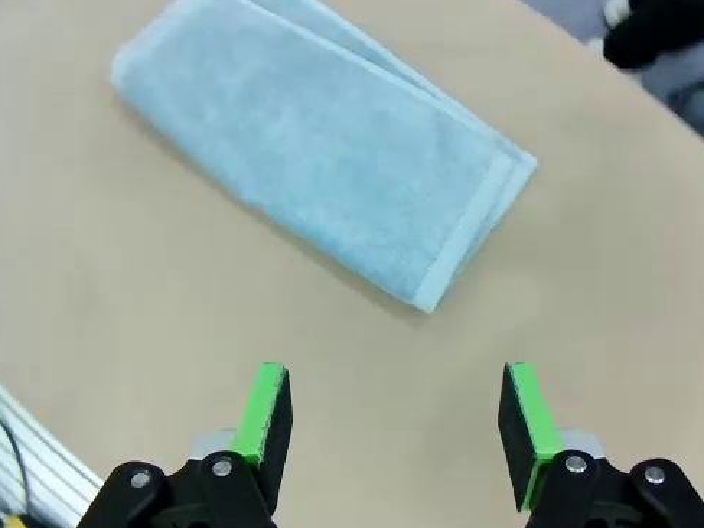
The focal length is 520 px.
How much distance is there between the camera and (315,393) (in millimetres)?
427

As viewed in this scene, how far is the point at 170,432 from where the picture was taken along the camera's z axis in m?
0.431

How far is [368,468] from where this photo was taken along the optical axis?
422 mm

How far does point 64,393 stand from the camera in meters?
0.437

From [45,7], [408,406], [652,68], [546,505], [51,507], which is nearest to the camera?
[546,505]

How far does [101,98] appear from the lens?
1.467 ft

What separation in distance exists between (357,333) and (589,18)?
54.49 inches

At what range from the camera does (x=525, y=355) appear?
42.1 centimetres

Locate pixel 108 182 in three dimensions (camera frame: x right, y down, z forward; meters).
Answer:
(-0.224, -0.074, 0.443)

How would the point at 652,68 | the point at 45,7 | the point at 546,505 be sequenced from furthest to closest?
the point at 652,68 → the point at 45,7 → the point at 546,505

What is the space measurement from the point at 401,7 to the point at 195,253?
28.9 centimetres

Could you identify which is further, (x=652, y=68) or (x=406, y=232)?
(x=652, y=68)

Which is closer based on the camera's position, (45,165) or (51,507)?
(45,165)

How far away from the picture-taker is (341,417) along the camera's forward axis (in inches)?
16.74

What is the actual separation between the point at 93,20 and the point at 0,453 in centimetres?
57.0

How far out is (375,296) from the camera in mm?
429

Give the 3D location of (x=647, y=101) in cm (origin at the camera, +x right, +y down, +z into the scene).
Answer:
(28.2, -15.6, 42.9)

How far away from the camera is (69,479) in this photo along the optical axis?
1.885ft

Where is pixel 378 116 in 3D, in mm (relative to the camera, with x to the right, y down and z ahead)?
(22, -126, 433)

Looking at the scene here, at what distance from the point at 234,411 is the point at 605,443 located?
33.0 centimetres

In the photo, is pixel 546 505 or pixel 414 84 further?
pixel 414 84

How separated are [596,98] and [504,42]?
0.101 metres

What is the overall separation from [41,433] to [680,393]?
2.439 feet
